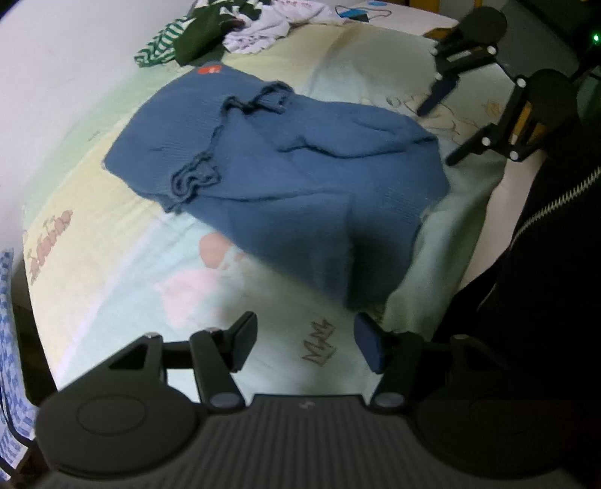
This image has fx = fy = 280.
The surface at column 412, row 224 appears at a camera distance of 7.5 in.
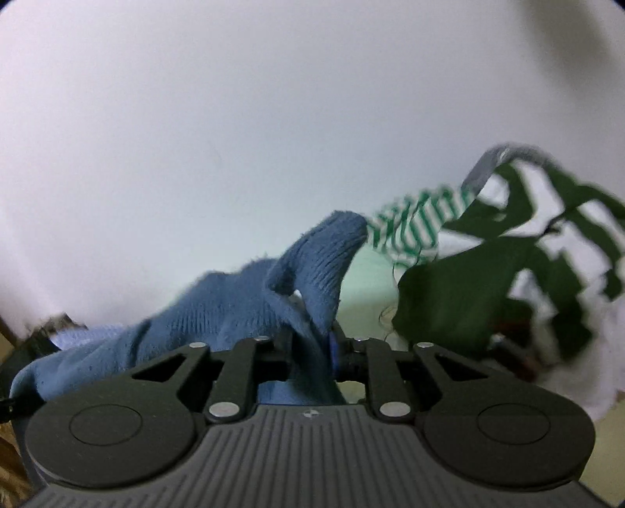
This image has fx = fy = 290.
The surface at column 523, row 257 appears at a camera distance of 7.2 in.
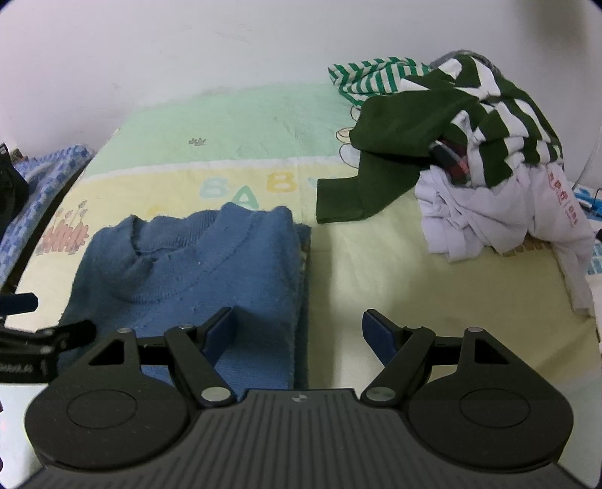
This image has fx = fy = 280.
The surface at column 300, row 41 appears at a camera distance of 15.5 in.
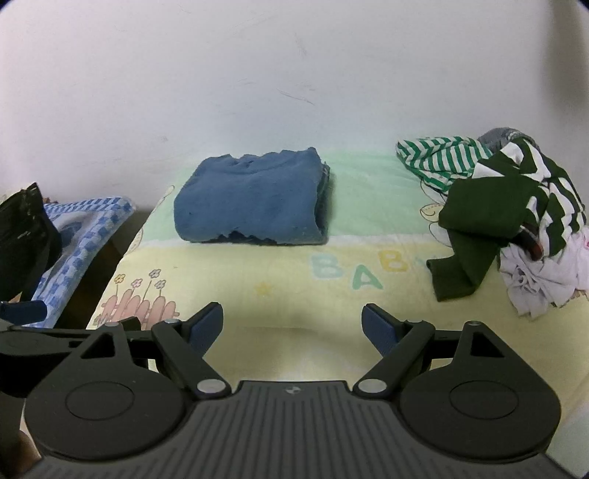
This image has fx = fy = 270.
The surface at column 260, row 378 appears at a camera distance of 9.2 in.
